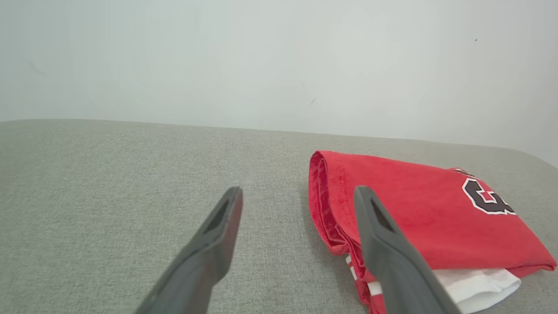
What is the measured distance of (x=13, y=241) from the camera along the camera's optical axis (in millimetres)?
206

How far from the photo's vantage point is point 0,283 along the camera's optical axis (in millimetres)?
178

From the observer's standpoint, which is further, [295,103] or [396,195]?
[295,103]

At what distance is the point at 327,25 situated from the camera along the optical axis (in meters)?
0.572

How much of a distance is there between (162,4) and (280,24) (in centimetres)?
22.0

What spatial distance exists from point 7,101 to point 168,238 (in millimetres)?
620

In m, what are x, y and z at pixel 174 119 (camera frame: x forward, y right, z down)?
(0.628, -0.230, -0.082)

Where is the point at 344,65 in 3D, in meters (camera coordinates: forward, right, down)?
(0.611, 0.141, -0.199)

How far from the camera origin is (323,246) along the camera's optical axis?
233mm

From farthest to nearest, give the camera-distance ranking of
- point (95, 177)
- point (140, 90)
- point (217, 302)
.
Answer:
point (140, 90) → point (95, 177) → point (217, 302)

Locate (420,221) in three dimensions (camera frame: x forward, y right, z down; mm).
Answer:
(227, 118, 54)

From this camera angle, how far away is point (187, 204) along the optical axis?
25.8 cm

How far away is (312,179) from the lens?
0.863 ft

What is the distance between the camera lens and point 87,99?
23.33 inches

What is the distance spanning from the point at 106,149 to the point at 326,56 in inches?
17.80

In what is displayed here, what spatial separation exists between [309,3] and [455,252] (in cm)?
51.6

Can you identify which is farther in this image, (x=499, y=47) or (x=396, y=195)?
(x=499, y=47)

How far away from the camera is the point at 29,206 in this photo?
0.781ft

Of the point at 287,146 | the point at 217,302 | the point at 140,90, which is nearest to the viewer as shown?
the point at 217,302

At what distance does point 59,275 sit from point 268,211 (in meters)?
0.159

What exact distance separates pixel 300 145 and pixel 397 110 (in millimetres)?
378

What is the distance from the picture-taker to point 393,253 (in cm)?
7.6

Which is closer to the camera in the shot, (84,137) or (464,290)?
(464,290)
